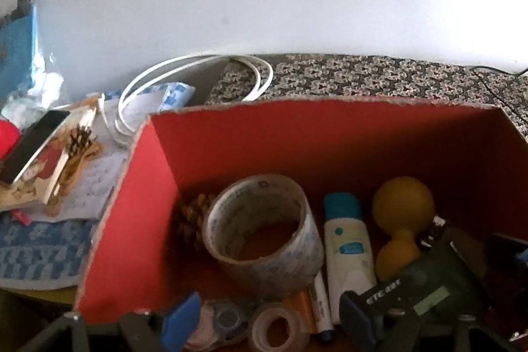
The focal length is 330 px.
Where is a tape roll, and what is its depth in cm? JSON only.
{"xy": [255, 202], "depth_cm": 27.0}
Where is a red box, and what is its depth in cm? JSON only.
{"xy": [487, 180], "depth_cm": 24.3}
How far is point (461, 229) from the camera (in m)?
0.28
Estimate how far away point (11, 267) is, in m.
0.32
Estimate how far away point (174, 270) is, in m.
0.26
